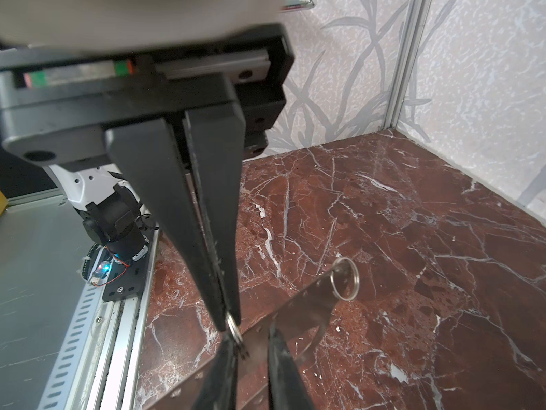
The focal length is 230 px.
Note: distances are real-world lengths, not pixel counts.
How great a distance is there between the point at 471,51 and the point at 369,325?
23.30 inches

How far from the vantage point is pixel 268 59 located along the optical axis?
92 millimetres

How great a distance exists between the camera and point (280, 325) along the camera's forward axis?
0.120 meters

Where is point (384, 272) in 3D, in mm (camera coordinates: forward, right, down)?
(402, 181, 105)

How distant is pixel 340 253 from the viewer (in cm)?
43.5

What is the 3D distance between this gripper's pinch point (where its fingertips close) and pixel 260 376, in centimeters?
26.2

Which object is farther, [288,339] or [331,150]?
[331,150]

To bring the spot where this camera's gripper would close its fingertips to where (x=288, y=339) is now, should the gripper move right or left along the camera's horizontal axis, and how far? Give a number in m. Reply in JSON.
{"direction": "right", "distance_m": 0.031}

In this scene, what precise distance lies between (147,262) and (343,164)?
0.523m

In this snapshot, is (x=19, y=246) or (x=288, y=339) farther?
(x=19, y=246)

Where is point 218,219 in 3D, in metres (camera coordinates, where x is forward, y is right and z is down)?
(0.082, -0.020, 0.005)

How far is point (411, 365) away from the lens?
308 mm

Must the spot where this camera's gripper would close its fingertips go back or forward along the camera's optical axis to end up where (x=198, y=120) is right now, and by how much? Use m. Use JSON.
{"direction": "back", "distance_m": 0.019}

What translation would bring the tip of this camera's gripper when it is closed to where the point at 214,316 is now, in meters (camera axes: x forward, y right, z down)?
(-0.004, -0.012, -0.010)

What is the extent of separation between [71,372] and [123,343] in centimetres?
7.4

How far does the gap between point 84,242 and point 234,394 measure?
1.930ft

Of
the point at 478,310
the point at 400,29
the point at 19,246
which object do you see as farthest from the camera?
the point at 400,29

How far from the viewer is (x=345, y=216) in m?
0.500

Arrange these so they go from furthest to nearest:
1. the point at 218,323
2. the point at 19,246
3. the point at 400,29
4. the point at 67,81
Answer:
the point at 400,29 → the point at 19,246 → the point at 218,323 → the point at 67,81

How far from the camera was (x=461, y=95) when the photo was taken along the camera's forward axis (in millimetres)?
590

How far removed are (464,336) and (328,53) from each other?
2.091 ft

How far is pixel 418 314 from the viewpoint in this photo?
353 millimetres

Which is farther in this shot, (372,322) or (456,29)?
(456,29)

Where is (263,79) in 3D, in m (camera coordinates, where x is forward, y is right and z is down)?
(0.101, -0.005, -0.051)

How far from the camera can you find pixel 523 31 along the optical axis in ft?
1.537

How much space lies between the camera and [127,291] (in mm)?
387

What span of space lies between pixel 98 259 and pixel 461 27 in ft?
3.006
